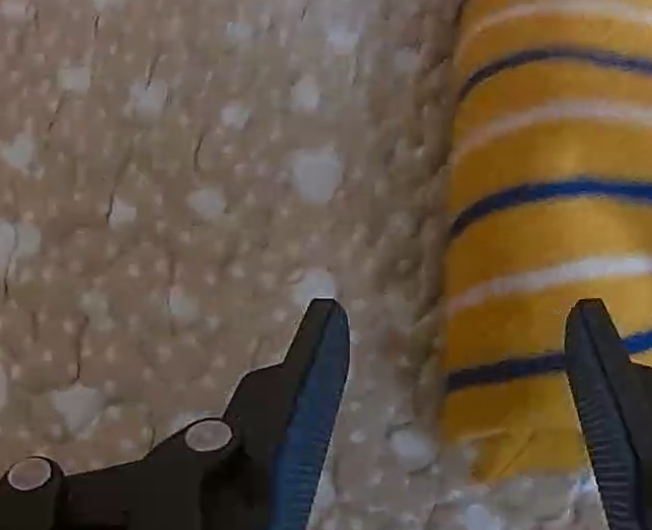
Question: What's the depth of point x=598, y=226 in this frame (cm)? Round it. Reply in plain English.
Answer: The camera is separated from point x=598, y=226 by 15 cm.

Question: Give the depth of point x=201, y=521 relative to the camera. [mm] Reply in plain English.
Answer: The distance from the camera to point x=201, y=521 is 72 mm.

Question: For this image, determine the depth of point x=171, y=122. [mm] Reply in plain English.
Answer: From the viewpoint of this photo, point x=171, y=122 is 200 mm away.

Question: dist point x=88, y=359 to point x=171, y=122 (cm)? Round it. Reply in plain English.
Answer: The estimated distance from point x=171, y=122 to point x=88, y=359 is 8 cm.

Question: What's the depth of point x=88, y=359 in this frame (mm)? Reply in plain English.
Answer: Point x=88, y=359 sits 166 mm from the camera.

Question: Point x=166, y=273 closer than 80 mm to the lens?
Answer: no

